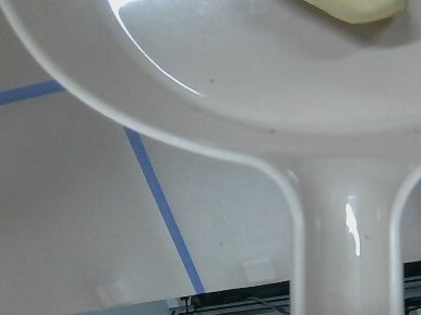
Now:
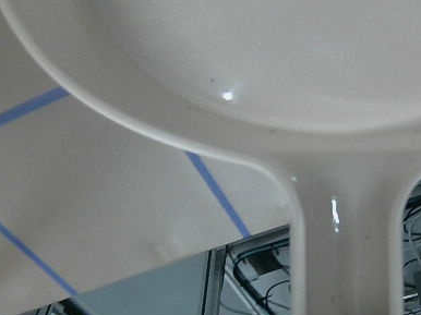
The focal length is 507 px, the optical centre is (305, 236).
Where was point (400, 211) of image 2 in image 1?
moved
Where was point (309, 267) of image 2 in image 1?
moved
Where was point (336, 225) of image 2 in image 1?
moved
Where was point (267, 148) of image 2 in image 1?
moved
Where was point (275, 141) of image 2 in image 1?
moved
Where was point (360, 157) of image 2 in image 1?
moved
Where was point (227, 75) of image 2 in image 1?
moved
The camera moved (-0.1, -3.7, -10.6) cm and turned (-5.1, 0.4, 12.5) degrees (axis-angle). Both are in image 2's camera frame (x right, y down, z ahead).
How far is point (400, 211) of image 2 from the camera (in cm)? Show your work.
Same point in image 1: it moved, so can't triangulate
Depth: about 14.2 cm
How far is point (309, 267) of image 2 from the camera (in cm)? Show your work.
Same point in image 1: it moved, so can't triangulate
Depth: about 13.4 cm
